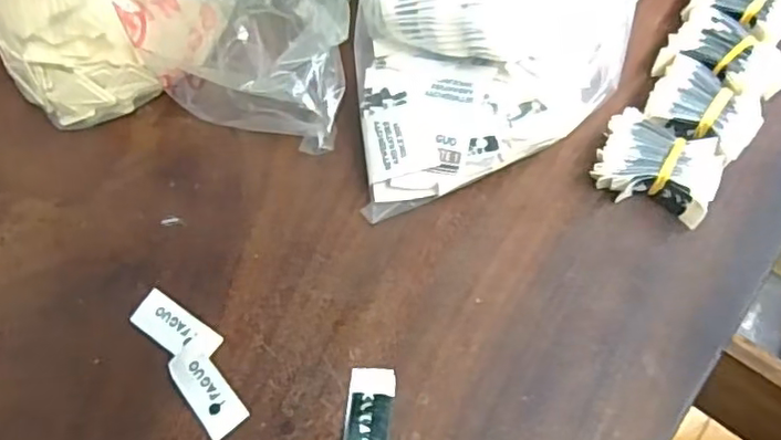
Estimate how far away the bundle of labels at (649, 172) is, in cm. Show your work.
Opposite edges: (597, 149), (716, 192)
Real size ≈ 6.4 cm
Size in pixels = √((716 - 597)² + (192 - 149)²) = 127 px
Focal length ≈ 670 px
Distance from the camera = focal length · real size / size in pixels = 670 · 6.4 / 127 = 33.8 cm
